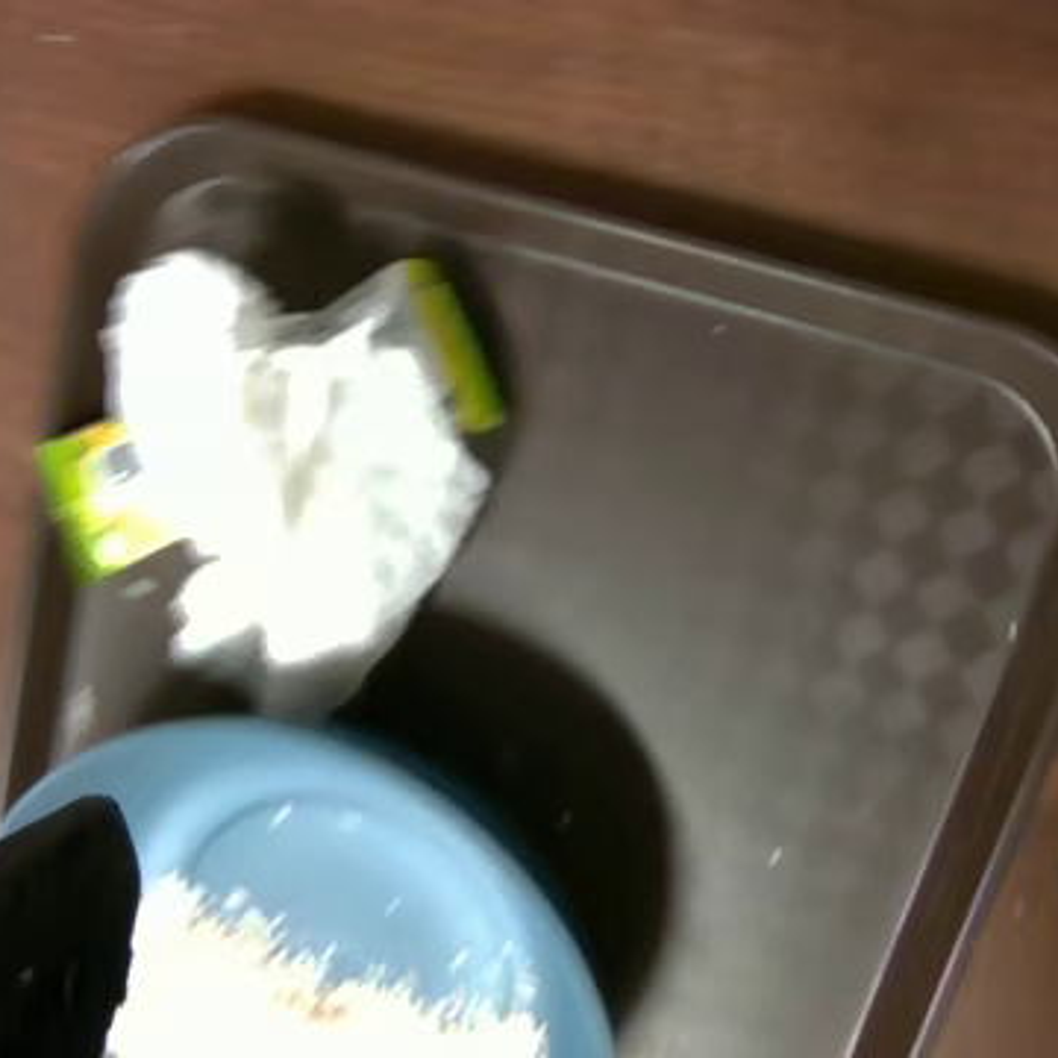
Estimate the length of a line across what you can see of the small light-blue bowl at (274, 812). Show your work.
Real size ~ 14.5 cm
Edge pixels: (84, 752), (583, 961)
Apparent size = sqrt((583 - 84)**2 + (961 - 752)**2) = 541 px
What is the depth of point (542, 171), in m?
0.26
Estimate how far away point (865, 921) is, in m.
0.28
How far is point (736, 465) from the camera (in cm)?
26.2
